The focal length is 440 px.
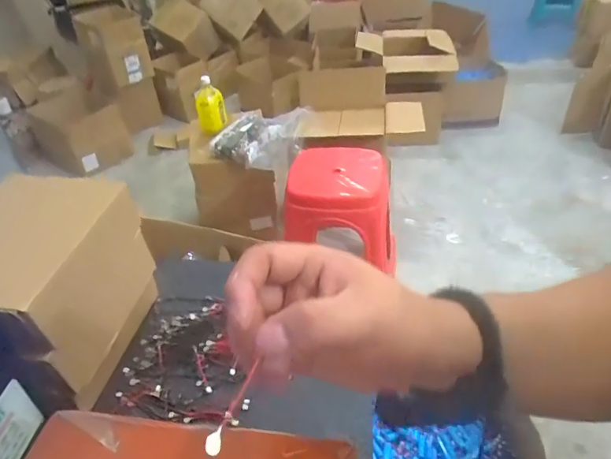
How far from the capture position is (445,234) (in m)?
1.589

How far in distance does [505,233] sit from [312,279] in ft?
4.941

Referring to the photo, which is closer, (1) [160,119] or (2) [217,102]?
(2) [217,102]

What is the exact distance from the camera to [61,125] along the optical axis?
6.387 ft

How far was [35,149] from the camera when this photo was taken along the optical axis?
6.781ft

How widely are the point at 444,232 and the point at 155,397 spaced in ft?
4.433

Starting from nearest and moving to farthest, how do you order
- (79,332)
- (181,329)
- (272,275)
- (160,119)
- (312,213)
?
(272,275), (79,332), (181,329), (312,213), (160,119)

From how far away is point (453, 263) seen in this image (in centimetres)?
152.2

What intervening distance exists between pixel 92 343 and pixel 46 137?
1925 millimetres

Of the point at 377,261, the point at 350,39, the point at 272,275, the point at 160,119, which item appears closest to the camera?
the point at 272,275

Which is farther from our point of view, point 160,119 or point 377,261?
point 160,119

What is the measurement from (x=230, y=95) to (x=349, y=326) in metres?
2.443

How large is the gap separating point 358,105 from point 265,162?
815mm

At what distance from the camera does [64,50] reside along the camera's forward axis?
233.4 cm

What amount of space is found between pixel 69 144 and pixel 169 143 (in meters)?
0.430

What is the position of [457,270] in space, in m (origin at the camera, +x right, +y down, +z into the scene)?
(0.522, 0.139, 1.511)

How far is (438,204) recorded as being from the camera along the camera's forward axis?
5.470 feet

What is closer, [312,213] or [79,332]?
[79,332]

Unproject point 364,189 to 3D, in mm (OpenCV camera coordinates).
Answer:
(153, -104, 1150)

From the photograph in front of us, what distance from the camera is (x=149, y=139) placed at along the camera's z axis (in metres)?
2.253

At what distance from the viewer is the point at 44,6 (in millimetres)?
2141

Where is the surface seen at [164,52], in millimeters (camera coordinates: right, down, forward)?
(-792, -996, 2482)

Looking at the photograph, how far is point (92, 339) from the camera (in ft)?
1.416
